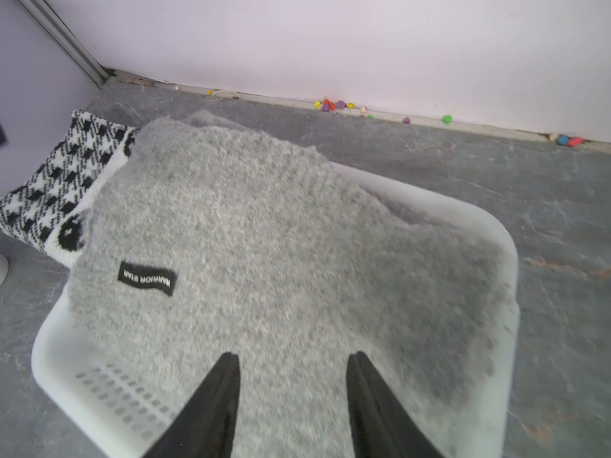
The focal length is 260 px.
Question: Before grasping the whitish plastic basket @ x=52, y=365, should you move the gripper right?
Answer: Nope

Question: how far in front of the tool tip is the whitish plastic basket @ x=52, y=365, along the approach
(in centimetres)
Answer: 8.0 centimetres

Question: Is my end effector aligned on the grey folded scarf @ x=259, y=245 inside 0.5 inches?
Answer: Nope

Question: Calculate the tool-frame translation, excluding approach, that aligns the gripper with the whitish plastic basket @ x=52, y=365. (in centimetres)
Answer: Left by 20.2 centimetres, down by 10.5 centimetres

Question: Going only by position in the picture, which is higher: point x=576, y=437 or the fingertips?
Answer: The fingertips

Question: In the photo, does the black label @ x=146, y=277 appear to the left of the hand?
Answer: Yep

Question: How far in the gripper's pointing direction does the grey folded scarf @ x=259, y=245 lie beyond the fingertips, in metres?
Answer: 0.106 metres

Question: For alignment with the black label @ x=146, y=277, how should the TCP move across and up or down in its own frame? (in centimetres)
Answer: Left by 12.0 centimetres, down by 4.0 centimetres

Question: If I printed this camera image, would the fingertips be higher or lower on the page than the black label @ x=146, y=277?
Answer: Lower

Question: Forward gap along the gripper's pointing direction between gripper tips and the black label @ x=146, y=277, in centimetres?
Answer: 10.7 centimetres

